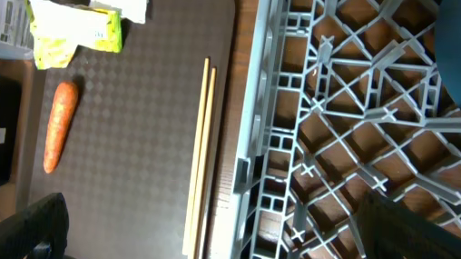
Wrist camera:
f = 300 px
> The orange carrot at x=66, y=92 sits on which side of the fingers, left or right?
Left.
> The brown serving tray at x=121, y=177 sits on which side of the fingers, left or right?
Left.
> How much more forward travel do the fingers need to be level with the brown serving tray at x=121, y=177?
9.7 inches.
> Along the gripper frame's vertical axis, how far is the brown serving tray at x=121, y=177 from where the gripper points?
Down: 6.9 inches.
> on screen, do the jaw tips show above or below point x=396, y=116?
Below.
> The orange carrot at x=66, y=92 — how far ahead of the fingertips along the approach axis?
11.7 inches.
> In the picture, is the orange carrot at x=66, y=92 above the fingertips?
Yes.
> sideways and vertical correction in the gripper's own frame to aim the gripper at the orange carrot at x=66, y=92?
Left: 8.0 inches / down: 2.9 inches.
